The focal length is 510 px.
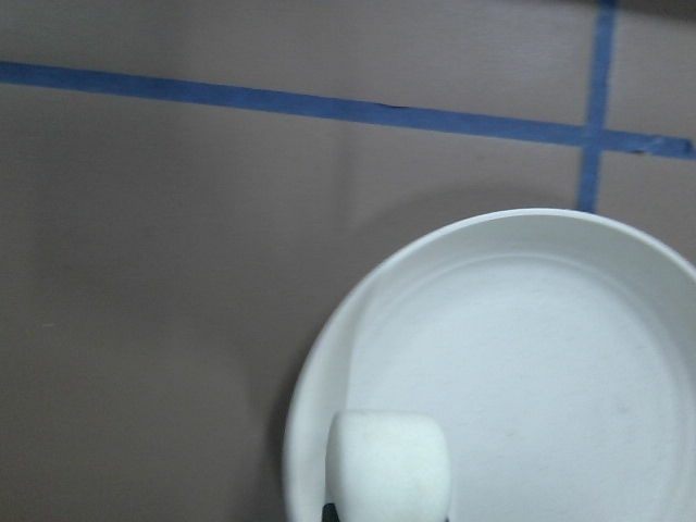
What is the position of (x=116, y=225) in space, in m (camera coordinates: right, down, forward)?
(-0.101, -0.017, 0.222)

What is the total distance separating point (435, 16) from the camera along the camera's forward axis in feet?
0.772

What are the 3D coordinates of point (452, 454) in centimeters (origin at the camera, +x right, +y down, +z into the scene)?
(4.7, 8.5, 22.6)

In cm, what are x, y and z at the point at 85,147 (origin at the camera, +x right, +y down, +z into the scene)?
(-11.6, -5.1, 22.2)

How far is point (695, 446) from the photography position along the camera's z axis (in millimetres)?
234

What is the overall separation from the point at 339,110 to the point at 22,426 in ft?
0.644

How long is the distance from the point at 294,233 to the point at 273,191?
2.1cm

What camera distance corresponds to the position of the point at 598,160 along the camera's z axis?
0.239m

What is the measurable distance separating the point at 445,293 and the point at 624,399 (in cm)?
9.9

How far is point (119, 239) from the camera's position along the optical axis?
22.2 cm

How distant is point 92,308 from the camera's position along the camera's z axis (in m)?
0.220

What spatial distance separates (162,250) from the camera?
22.3cm

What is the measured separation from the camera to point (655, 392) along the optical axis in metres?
0.236

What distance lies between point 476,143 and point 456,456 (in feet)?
0.470

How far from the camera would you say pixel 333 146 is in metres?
0.230

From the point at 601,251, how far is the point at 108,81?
231 mm

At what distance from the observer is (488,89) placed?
237 millimetres

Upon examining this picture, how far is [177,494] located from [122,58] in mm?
194
